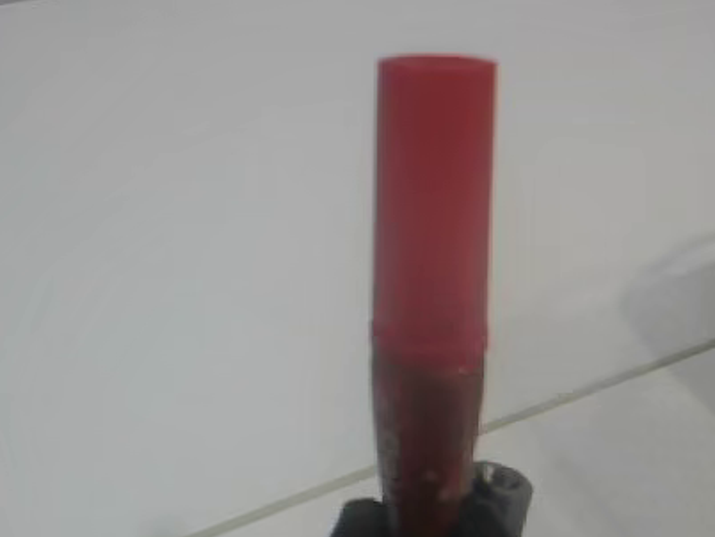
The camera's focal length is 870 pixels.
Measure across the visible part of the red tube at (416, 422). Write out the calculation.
Physical span: about 1.2 cm
Opposite edges: (376, 421), (477, 424)
Span in pixels = sqrt((477 - 376)^2 + (424 - 421)^2) = 101 px
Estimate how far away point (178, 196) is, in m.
0.467
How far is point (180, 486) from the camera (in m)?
0.313
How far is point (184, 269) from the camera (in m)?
0.416
